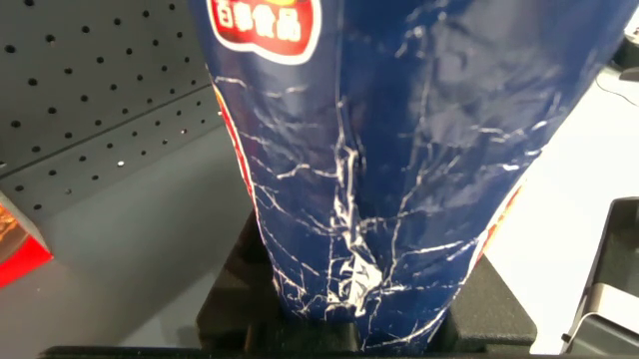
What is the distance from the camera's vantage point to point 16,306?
0.801 ft

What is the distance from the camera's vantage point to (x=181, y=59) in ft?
1.059

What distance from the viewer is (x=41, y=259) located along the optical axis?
265 mm

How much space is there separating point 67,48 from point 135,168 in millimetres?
129

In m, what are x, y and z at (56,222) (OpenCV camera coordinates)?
(-0.240, 0.036, 0.297)

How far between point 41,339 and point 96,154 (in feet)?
0.519

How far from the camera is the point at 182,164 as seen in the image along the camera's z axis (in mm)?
361

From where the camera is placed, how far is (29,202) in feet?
0.918

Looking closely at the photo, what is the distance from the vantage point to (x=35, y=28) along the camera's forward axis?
0.229m

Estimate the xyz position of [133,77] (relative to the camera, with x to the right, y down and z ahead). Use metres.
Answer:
(-0.169, -0.097, 0.296)

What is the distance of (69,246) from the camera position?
0.282m

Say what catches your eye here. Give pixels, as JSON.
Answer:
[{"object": "can", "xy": [400, 150]}]

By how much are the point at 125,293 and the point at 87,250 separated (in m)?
0.060

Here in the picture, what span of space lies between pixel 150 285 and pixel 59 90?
0.565ft

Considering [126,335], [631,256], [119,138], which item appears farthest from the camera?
[631,256]

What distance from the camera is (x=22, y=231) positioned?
23.7 centimetres

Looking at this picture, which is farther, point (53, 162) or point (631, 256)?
point (631, 256)

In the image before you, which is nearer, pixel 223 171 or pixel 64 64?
pixel 64 64
